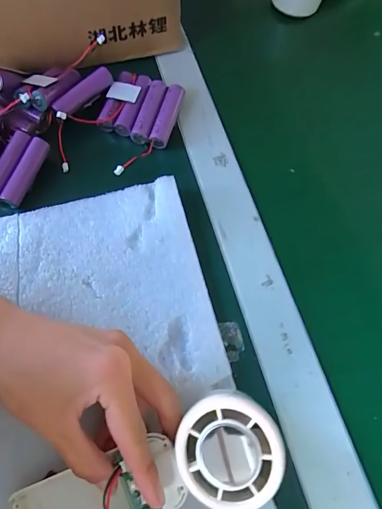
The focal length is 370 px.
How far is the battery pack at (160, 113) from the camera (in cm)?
35.9
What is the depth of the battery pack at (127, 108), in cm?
36.6
